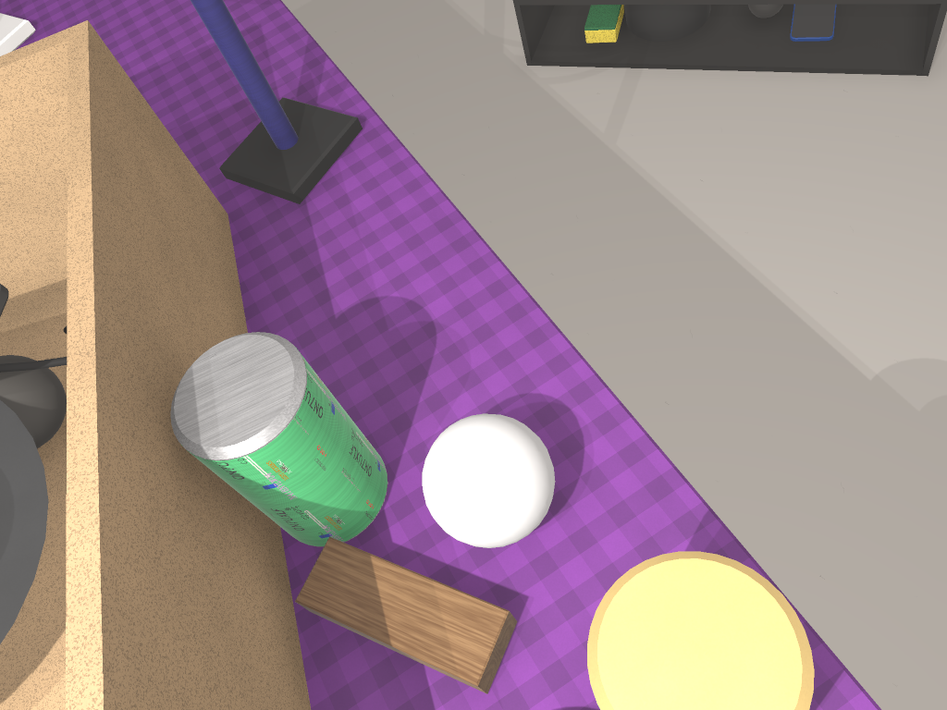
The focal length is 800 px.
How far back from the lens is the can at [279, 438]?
Roughly 349 millimeters.

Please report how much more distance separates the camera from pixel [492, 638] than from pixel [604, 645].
Roughly 97 millimeters.

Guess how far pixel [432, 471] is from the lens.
Roughly 388 millimeters.

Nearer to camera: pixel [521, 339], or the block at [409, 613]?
The block at [409, 613].

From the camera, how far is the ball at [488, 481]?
Roughly 373 millimeters.

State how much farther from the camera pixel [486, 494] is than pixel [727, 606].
Roughly 98 millimeters.

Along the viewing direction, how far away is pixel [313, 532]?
Roughly 420 millimeters.

